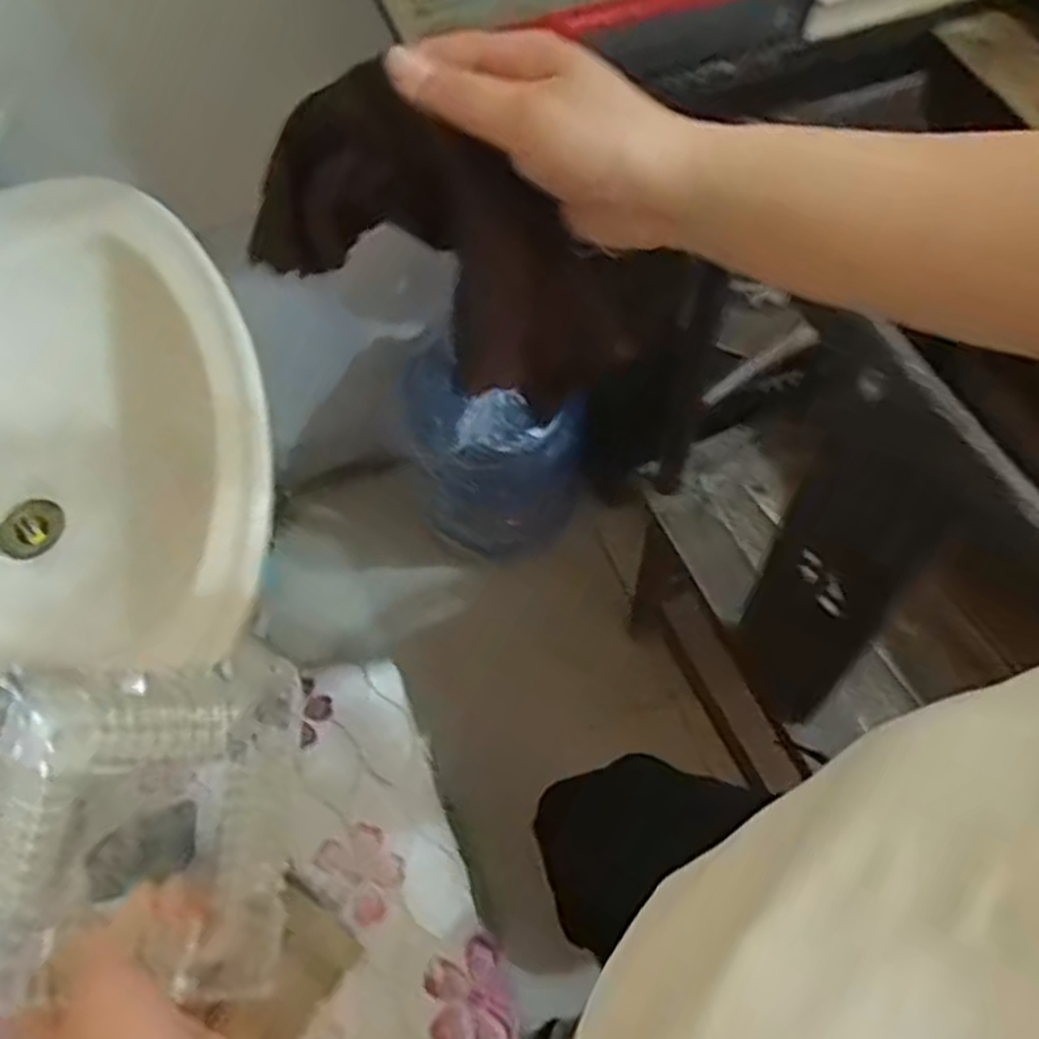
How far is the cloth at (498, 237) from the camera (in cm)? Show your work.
Edges: (283, 125), (639, 357)
Actual size ~ 19.1 cm
Size in the image = sqrt((639 - 283)**2 + (357 - 125)**2) = 425 px
Focal length ~ 870 px
Distance = focal length * actual size / size in the image = 870 * 19.1 / 425 = 39.1 cm
